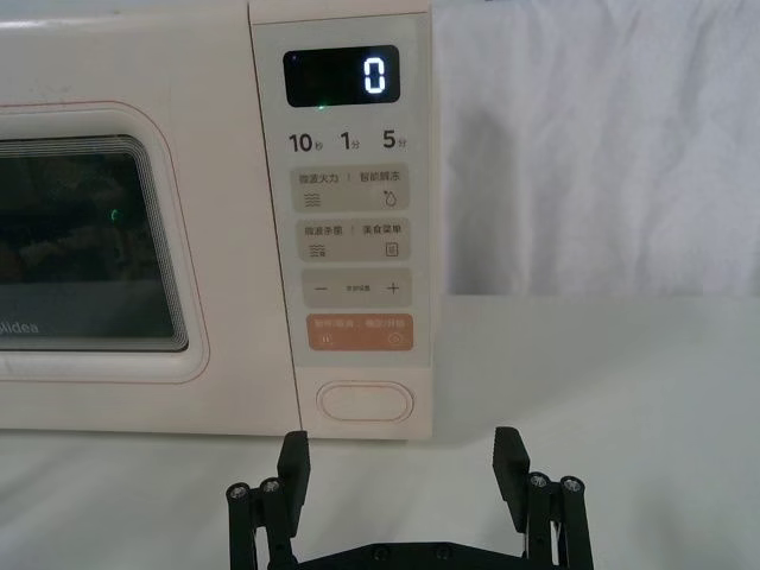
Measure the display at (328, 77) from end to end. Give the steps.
True span: about 5.2 cm
Opposite edges: (285, 80), (399, 73)
Span in pixels = sqrt((399 - 285)^2 + (80 - 73)^2) = 114 px
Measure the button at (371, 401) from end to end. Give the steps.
True span: about 5.8 cm
Opposite edges: (316, 400), (413, 403)
Span in pixels = sqrt((413 - 316)^2 + (403 - 400)^2) = 97 px
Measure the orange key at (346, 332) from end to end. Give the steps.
True span: about 5.8 cm
Opposite edges: (308, 332), (412, 332)
Span in pixels = 412 - 308 = 104 px
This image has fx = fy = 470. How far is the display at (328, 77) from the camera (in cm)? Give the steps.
Distance = focal length * true span / span in pixels = 470 * 5.2 / 114 = 21.4 cm
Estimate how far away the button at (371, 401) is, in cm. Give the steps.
Distance = focal length * true span / span in pixels = 470 * 5.8 / 97 = 28.1 cm
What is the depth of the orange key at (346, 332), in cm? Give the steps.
Distance = focal length * true span / span in pixels = 470 * 5.8 / 104 = 26.2 cm
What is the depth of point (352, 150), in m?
0.222
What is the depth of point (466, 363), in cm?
38.8
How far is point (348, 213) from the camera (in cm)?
23.4
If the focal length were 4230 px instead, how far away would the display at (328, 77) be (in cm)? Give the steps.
Distance = focal length * true span / span in pixels = 4230 * 5.2 / 114 = 192.9 cm
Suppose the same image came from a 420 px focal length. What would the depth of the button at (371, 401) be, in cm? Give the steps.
Distance = focal length * true span / span in pixels = 420 * 5.8 / 97 = 25.1 cm
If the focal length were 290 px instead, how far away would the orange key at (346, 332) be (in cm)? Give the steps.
Distance = focal length * true span / span in pixels = 290 * 5.8 / 104 = 16.2 cm
